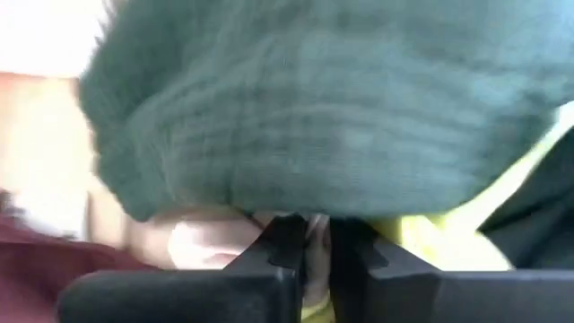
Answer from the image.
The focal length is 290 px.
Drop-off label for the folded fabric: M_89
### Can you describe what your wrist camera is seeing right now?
A large piece of soft, ribbed green fabric fills the upper part of the view, just above my dark gripper jaws. Yellow material shows below it and to the right, with something dark red at the lower left and something black at the right. The picture is blurry, and the left side is brightly lit.

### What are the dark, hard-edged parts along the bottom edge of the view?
Your gripper's jaws

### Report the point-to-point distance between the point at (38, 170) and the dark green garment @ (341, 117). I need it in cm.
17.2cm

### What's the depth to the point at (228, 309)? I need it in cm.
3.4cm

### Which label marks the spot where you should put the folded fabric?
The folded fabric should go to the spot labelled M_89.

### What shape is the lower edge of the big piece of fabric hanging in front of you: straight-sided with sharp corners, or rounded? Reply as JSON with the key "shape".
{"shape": "rounded"}

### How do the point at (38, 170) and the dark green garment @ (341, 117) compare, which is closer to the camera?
the dark green garment @ (341, 117)

